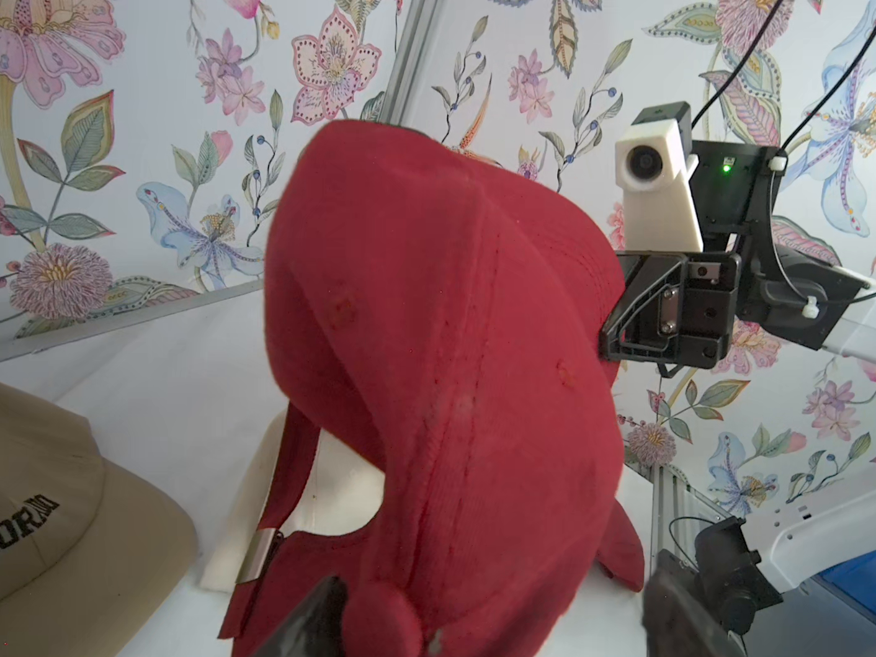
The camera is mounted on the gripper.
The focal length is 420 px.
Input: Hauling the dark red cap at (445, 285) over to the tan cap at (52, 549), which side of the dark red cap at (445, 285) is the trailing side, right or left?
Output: Right
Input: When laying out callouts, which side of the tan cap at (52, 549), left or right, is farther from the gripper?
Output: Left
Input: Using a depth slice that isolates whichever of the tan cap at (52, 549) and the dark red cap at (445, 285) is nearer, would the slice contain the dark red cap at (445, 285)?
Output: Yes
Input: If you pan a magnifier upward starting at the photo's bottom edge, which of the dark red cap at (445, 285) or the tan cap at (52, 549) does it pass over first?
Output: The tan cap
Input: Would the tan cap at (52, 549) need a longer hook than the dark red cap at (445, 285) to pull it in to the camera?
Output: Yes
